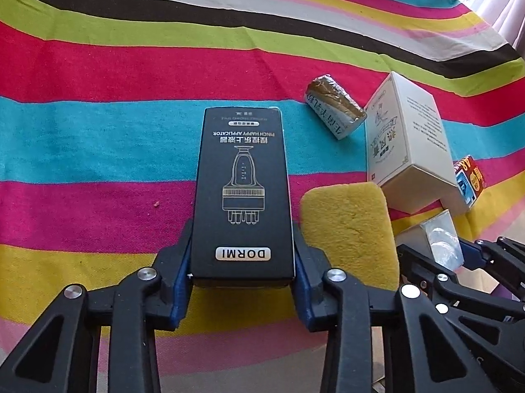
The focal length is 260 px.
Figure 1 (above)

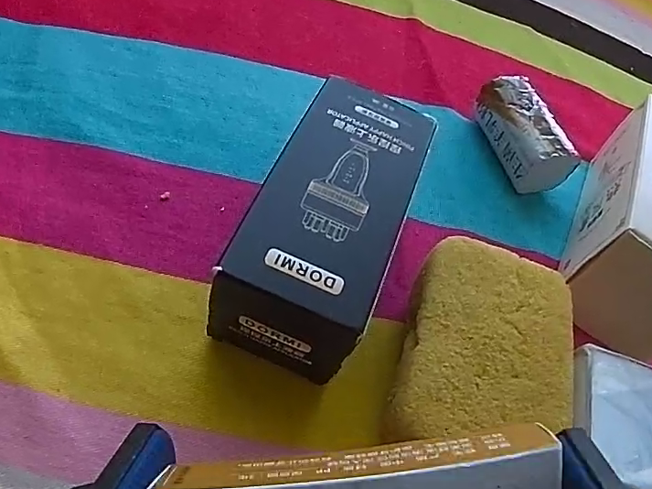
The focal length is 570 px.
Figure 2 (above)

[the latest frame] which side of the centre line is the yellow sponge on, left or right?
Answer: right
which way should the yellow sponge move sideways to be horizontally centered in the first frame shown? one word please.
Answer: left
